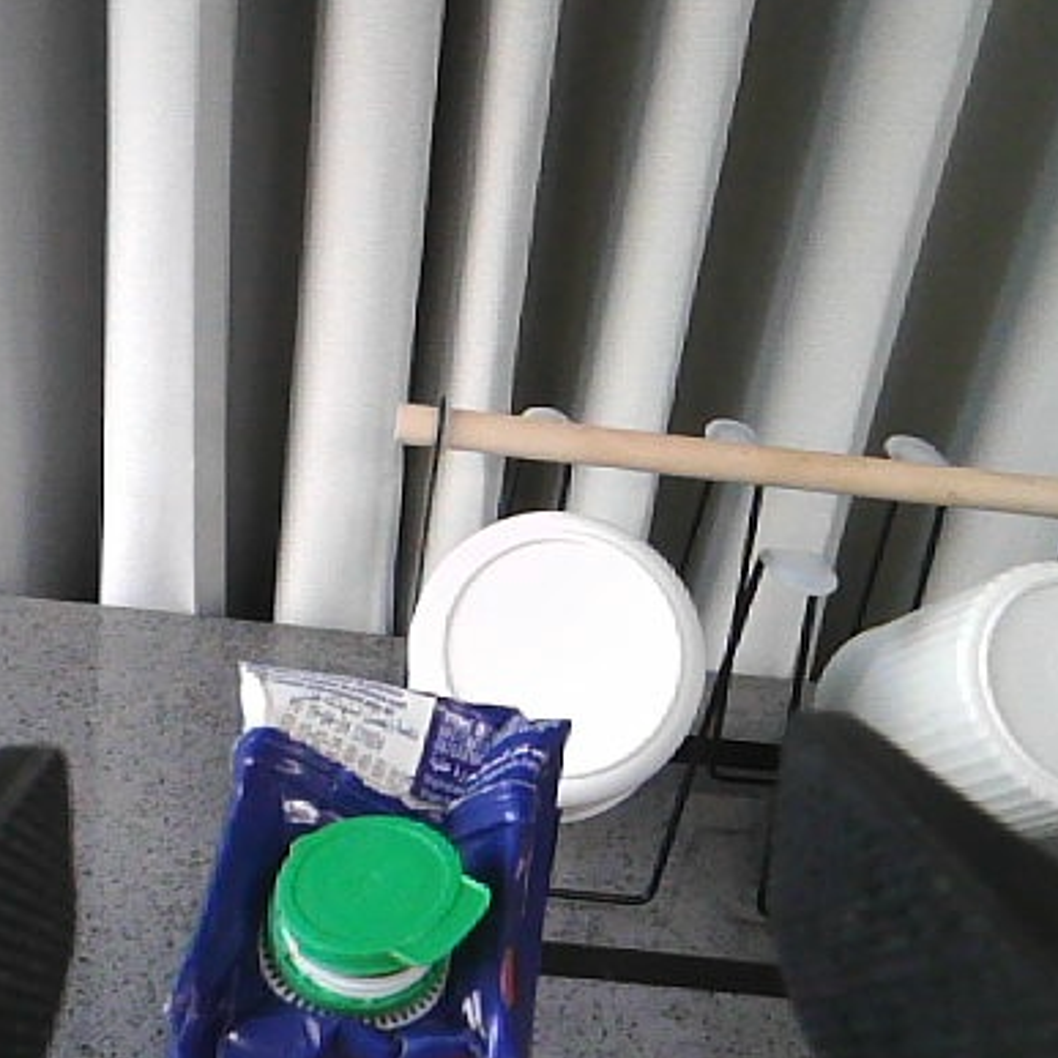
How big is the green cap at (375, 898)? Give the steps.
Physical size ≈ 3.3 cm
Edges: (309, 996), (426, 824)
Size in pixels = sqrt((426 - 309)^2 + (996 - 824)^2) = 208 px
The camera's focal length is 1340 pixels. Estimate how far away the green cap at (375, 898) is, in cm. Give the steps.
Depth = focal length * physical size / size in pixels = 1340 * 3.3 / 208 = 21.3 cm
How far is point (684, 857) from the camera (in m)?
0.522
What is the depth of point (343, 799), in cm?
24.2
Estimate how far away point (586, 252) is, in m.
0.573
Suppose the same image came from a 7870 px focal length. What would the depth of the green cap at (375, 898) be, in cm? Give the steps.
Depth = focal length * physical size / size in pixels = 7870 * 3.3 / 208 = 124.9 cm
